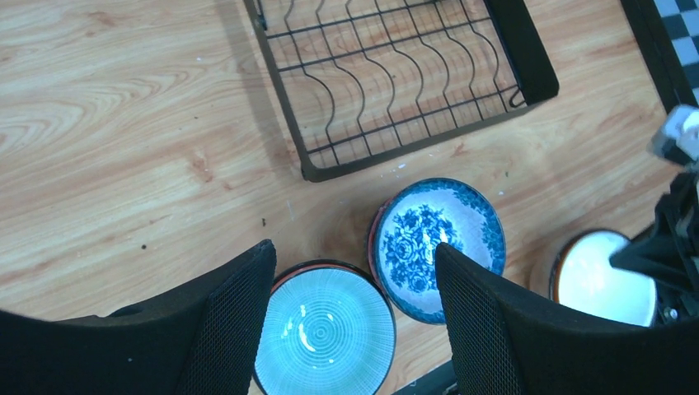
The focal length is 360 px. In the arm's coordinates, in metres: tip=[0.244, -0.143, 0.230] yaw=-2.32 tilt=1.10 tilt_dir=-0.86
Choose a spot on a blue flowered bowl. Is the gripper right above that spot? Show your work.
Blue flowered bowl: at (440, 211)
Spot straight below the gripper: (319, 260)
Offset right in the picture ≈ 0.113 m
Offset up in the picture ≈ 0.048 m
Picture right, in the arm's axes = (cos(yaw), sin(yaw)) = (cos(-2.32), sin(-2.32)) = (-0.681, -0.732)
Picture up, in the arm's axes = (-sin(yaw), cos(yaw)) = (0.732, -0.681)
Move = offset right × picture right + offset up × picture up = 0.113 × (-0.681, -0.732) + 0.048 × (0.732, -0.681) = (-0.042, -0.115) m
Goal = tip + move = (0.244, -0.143) + (-0.042, -0.115) = (0.202, -0.258) m
Distance to move = √((-0.042)² + (-0.115)²) = 0.122 m
Lined up (within 0.02 m)? 0.122 ≥ 0.02, so no
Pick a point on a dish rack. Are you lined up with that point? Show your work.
Dish rack: at (401, 73)
Spot straight below the gripper: (319, 260)
Offset right in the picture ≈ 0.094 m
Offset up in the picture ≈ 0.220 m
Picture right, in the arm's axes = (cos(yaw), sin(yaw)) = (cos(-2.32), sin(-2.32)) = (-0.681, -0.732)
Picture up, in the arm's axes = (-sin(yaw), cos(yaw)) = (0.732, -0.681)
Move = offset right × picture right + offset up × picture up = 0.094 × (-0.681, -0.732) + 0.220 × (0.732, -0.681) = (0.097, -0.219) m
Goal = tip + move = (0.244, -0.143) + (0.097, -0.219) = (0.341, -0.362) m
Distance to move = √(0.097² + (-0.219)²) = 0.240 m
Lined up (within 0.02 m)? 0.240 ≥ 0.02, so no
